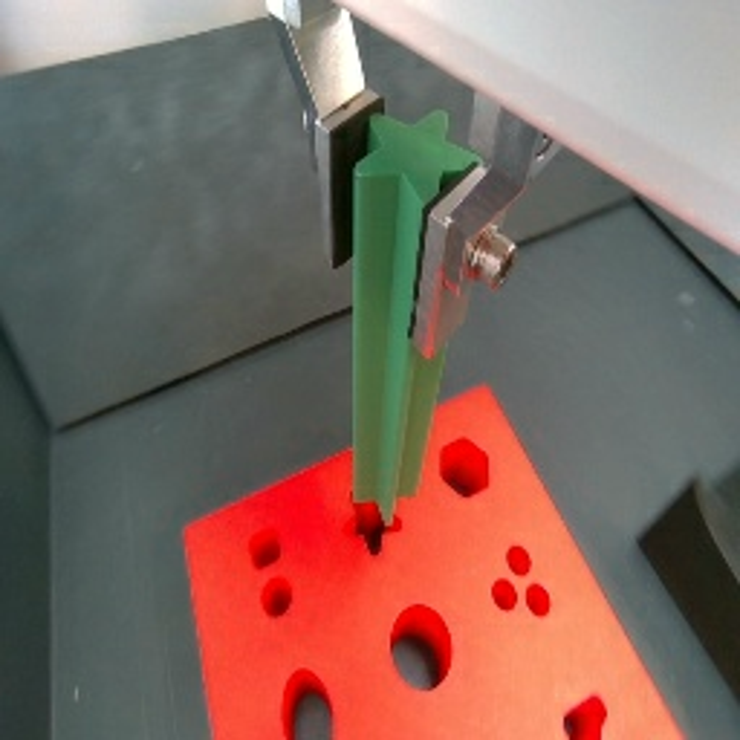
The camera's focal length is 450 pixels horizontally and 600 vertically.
Input: How far is the surface at (273, 518) from where the picture was taken?
Options: 637 mm | 63 mm | 294 mm | 136 mm
Output: 294 mm
Input: What margin of depth does the surface at (544, 449) have over the surface at (304, 515)?
Options: 45 mm | 81 mm
Output: 81 mm
Input: Where along the depth axis is the surface at (296, 93), counting from the camera?
Options: 402 mm | 112 mm | 172 mm | 263 mm
Output: 402 mm
Input: Based on this photo, what's the distance between the surface at (273, 518) and the surface at (510, 174)?
Options: 156 mm | 70 mm | 234 mm | 105 mm
Output: 234 mm
Input: The surface at (735, 270) is how far from the surface at (544, 449)?
Options: 574 mm | 141 mm | 1160 mm | 284 mm
Output: 284 mm
